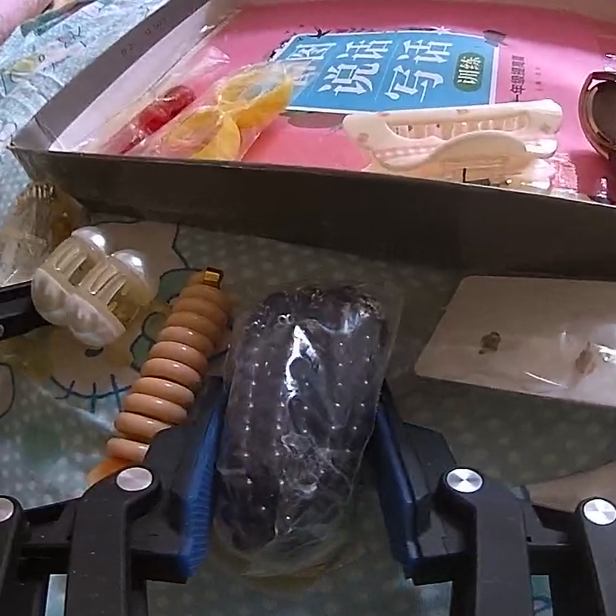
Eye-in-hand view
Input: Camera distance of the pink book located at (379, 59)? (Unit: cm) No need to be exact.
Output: ~22 centimetres.
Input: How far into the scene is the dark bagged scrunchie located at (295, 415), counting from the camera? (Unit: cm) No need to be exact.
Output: ~10 centimetres.
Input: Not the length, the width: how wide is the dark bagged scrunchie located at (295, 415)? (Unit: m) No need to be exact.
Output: ~0.03 metres.
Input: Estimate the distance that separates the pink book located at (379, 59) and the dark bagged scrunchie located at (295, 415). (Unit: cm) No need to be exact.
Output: ~19 centimetres.
